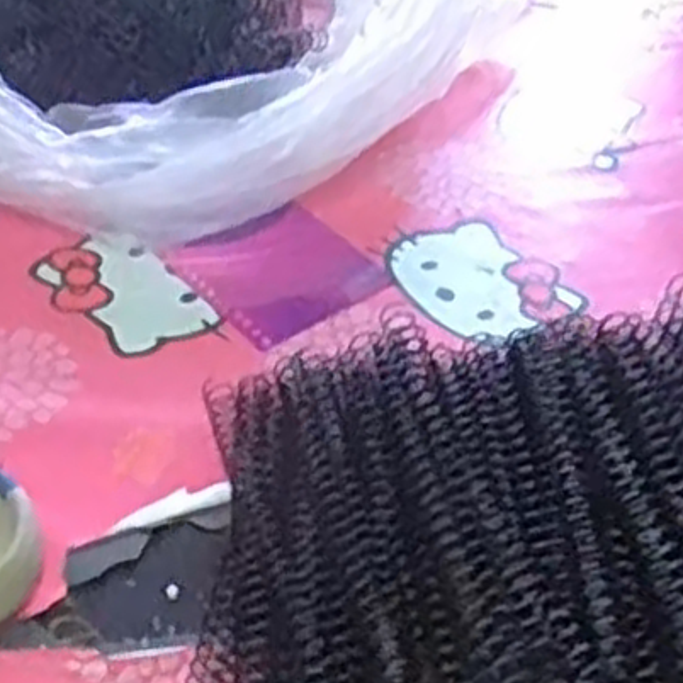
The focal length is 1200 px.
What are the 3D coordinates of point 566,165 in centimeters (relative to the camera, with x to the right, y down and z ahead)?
(11.7, -9.3, 64.0)

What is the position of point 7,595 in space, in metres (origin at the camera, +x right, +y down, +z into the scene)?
(-0.112, 0.085, 0.399)

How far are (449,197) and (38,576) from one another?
0.965ft

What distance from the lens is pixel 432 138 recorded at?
2.110 ft

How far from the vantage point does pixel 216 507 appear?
1.469 ft

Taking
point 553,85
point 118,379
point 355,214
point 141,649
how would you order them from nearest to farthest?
point 141,649 < point 118,379 < point 355,214 < point 553,85

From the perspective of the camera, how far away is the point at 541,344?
453 millimetres

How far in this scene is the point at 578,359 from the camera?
17.66 inches

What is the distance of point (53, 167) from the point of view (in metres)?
0.528

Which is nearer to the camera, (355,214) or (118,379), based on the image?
(118,379)

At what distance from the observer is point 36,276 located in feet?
1.737

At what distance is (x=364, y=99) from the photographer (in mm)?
563

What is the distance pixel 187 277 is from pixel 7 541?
17.2 cm

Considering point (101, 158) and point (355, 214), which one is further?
point (355, 214)

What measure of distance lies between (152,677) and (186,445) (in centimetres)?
9.9

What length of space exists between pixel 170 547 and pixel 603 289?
0.244m

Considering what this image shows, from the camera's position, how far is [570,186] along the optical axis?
625 mm

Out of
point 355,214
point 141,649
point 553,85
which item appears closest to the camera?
point 141,649

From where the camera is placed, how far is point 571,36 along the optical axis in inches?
28.74

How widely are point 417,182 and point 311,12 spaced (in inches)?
6.47

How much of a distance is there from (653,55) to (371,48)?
0.231 m

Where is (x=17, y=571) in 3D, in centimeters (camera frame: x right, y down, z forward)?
(-10.9, 7.8, 40.0)
